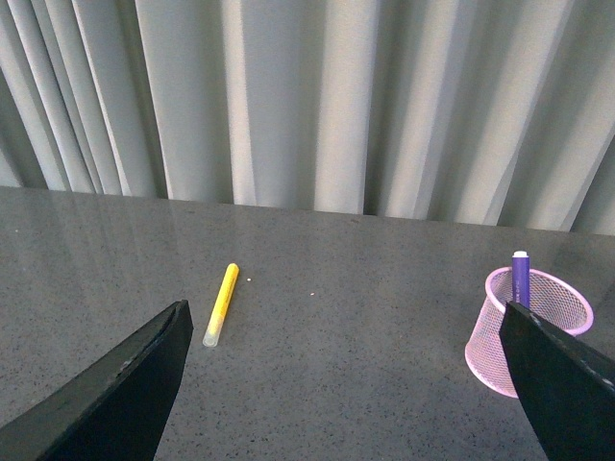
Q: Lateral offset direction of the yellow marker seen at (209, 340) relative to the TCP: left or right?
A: Left.
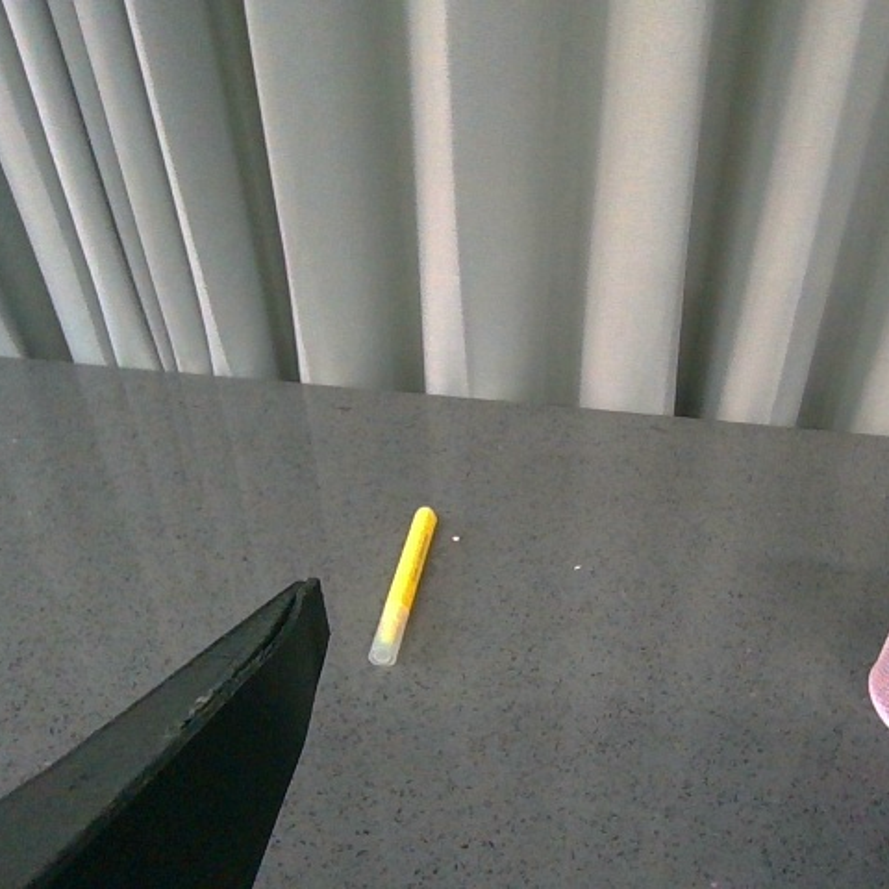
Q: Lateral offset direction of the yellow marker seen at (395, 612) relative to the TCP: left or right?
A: Left.
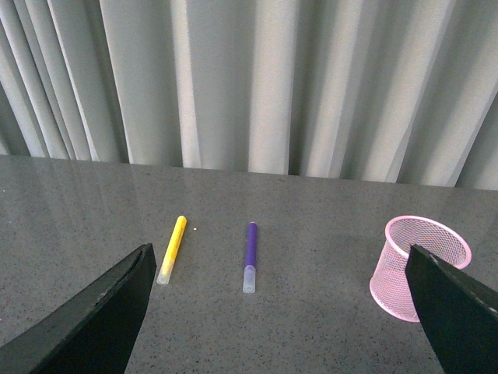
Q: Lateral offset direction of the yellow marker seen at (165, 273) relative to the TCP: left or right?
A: Left.
